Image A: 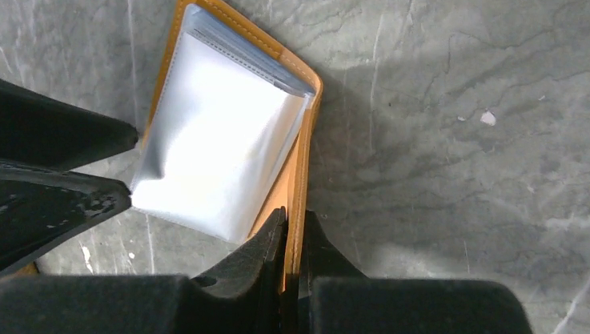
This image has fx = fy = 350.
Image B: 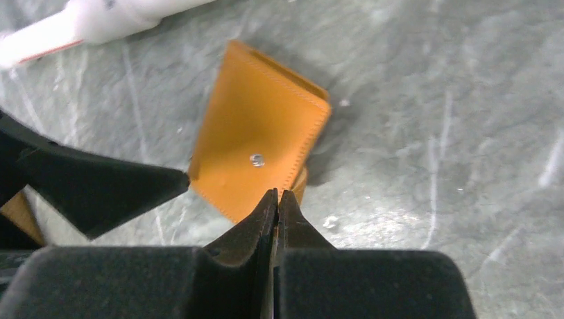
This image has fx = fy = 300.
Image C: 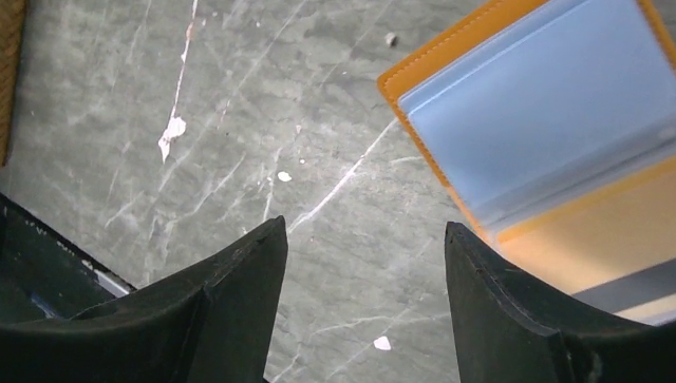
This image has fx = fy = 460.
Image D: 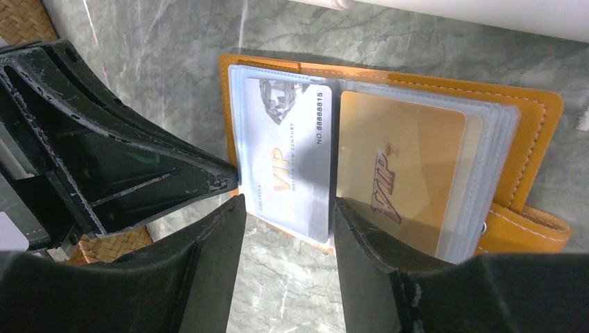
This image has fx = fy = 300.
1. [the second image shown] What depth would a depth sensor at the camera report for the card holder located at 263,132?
6.9 inches
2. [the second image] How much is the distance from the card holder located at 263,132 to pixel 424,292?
6.0 inches
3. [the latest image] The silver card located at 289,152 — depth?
6.3 inches
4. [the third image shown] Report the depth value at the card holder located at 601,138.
6.7 inches
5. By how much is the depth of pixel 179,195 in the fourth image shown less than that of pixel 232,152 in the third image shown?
3.4 inches
